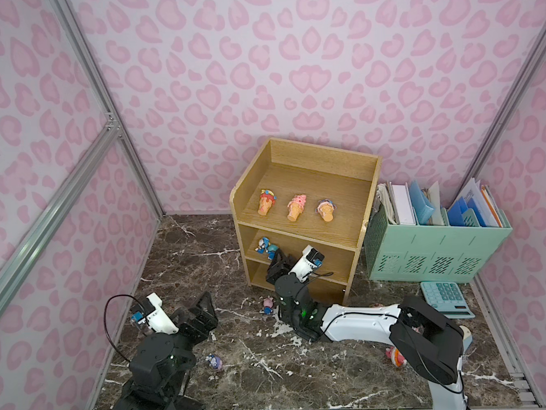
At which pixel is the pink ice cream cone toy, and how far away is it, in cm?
(295, 207), 75.7 cm
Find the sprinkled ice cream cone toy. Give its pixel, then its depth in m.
(268, 199), 0.772 m
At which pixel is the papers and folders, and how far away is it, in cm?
(408, 203), 88.1 cm
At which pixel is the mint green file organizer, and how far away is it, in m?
(395, 252), 0.909 m
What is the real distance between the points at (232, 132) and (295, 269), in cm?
53.8
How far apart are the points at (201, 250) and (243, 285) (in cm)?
22.4
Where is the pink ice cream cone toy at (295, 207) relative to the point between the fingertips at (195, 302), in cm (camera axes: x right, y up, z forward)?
23.1, 22.4, 5.0
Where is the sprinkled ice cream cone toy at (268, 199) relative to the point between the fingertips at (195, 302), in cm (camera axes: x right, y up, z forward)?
16.3, 24.5, 6.6
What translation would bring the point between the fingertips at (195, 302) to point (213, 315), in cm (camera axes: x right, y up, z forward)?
5.9, -1.3, -6.7
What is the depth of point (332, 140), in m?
1.045
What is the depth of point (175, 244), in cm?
114.1
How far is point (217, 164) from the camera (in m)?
1.107
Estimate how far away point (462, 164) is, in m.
1.114
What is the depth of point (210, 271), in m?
1.064
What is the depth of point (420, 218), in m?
0.902
